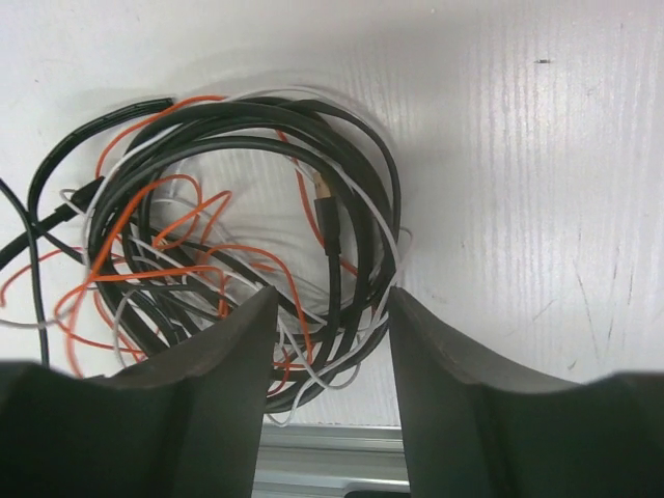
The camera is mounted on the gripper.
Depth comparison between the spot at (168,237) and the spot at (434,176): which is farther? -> The spot at (168,237).
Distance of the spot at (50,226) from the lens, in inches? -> Approx. 7.8in.
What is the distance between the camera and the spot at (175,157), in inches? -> Approx. 7.2in.
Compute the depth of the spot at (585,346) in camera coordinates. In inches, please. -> Approx. 7.7in.
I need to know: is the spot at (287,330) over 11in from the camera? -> No.
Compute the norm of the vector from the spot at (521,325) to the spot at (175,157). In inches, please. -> Approx. 7.2in.
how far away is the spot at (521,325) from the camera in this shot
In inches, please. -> Approx. 7.9in.
